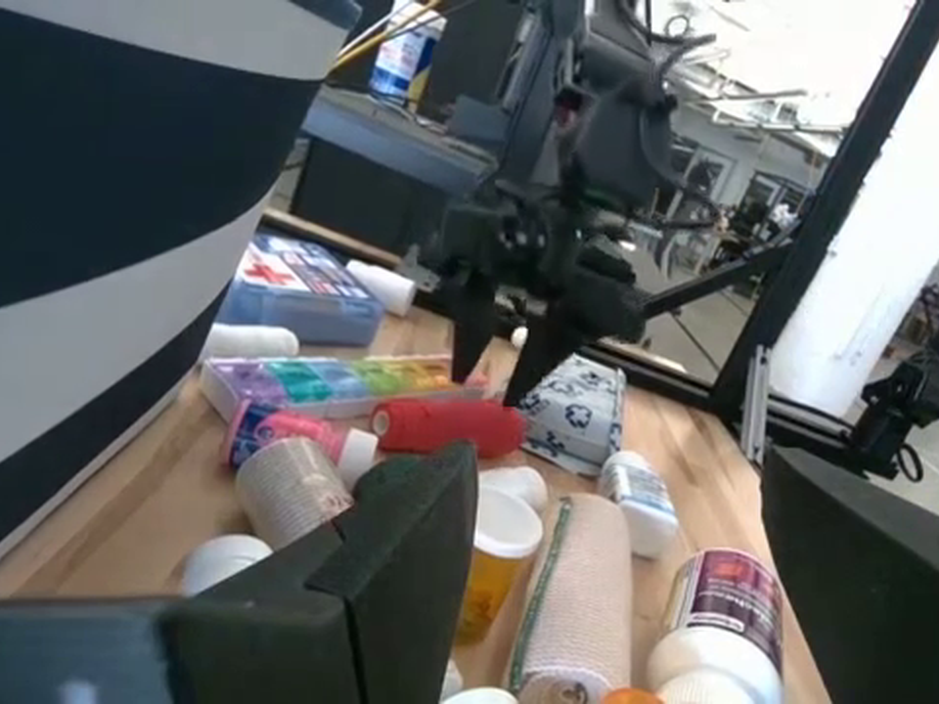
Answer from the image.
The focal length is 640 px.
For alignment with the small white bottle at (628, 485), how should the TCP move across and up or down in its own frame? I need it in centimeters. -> 4.1 cm to the right; 21.2 cm down
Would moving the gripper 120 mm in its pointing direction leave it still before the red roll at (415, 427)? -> yes
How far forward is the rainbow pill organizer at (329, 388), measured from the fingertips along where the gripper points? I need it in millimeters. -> 294 mm
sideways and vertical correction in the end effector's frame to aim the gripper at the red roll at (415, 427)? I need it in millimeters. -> 109 mm to the left; 131 mm down
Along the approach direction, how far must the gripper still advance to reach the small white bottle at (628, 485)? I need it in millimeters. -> 342 mm
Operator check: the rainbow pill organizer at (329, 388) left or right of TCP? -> left
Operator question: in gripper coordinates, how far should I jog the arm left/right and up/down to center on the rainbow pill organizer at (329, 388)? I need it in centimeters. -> 16.8 cm to the left; 10.8 cm down
